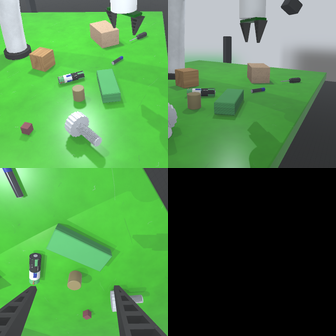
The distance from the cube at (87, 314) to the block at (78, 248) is 0.23m.
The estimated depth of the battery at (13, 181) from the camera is 0.18m.
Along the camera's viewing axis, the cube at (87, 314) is 0.35m out.
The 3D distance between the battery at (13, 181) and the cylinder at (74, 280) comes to 0.19m.
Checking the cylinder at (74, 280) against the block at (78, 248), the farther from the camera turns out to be the cylinder.
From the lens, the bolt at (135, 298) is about 0.29m away.
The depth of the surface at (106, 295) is 0.33m.
